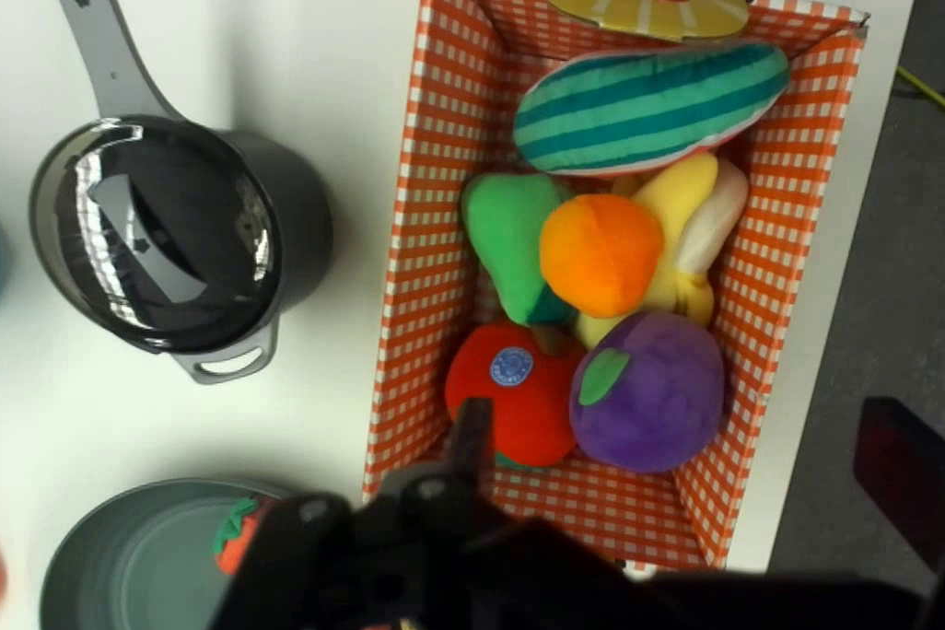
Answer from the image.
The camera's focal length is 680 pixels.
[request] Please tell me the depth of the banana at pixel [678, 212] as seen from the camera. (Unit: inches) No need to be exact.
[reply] 12 in.
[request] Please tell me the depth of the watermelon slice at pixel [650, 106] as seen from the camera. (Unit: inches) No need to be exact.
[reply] 10 in.
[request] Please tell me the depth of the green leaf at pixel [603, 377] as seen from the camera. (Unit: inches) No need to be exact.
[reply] 12 in.
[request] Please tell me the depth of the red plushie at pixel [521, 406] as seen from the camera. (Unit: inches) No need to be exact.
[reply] 13 in.
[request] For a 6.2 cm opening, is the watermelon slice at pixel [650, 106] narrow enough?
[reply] Yes.
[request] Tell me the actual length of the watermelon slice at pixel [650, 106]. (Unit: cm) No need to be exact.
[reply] 12 cm.
